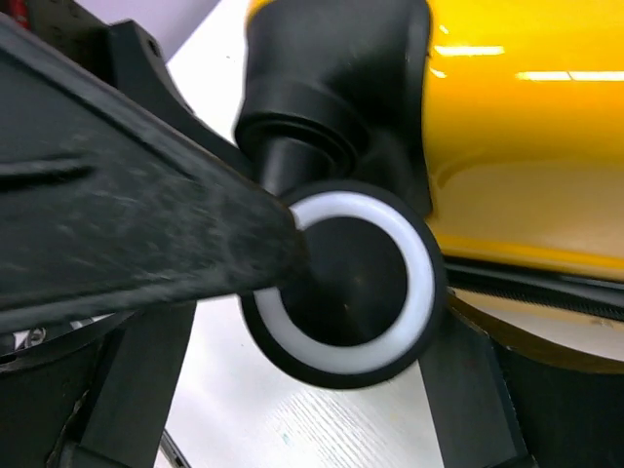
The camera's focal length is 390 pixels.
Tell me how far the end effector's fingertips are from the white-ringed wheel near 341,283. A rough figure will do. 5 centimetres
